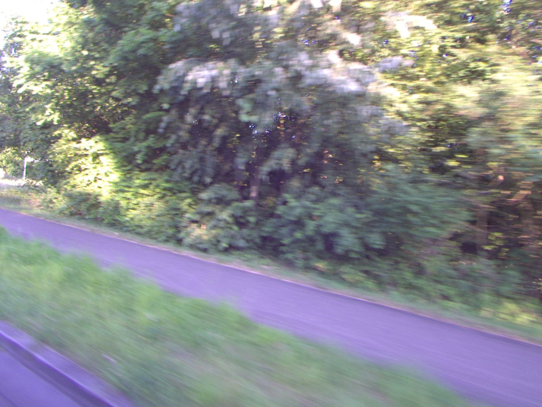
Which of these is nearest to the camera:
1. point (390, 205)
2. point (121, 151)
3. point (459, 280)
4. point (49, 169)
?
point (459, 280)

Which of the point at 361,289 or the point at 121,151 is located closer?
the point at 361,289

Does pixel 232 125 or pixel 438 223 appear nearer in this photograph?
pixel 438 223

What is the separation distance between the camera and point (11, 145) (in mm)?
17200

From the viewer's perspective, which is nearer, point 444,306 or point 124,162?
point 444,306

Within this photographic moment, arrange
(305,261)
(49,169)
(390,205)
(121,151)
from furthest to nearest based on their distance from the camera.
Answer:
(49,169)
(121,151)
(305,261)
(390,205)

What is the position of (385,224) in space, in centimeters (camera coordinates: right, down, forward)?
(225, 39, 691)

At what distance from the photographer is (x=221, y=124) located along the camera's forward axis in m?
8.12

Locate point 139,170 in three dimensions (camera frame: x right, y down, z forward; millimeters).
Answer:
(-4082, -966, 10957)

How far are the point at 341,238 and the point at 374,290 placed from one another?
120 centimetres

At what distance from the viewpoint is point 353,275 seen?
7.05 m

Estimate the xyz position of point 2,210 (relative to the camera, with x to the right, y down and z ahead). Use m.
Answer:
(-9.63, 0.25, 12.63)

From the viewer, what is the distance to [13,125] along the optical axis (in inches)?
630

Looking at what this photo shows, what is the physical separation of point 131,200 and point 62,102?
12.0ft

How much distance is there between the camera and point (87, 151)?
1346cm

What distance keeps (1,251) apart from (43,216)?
23.4 feet

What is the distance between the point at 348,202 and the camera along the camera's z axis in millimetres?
8118

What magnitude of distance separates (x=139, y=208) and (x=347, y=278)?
22.2 ft

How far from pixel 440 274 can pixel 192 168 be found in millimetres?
6645

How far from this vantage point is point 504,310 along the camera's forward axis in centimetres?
596

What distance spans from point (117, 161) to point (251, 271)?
6.43 m

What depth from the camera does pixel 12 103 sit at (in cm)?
1574

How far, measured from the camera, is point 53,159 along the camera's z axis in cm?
1370
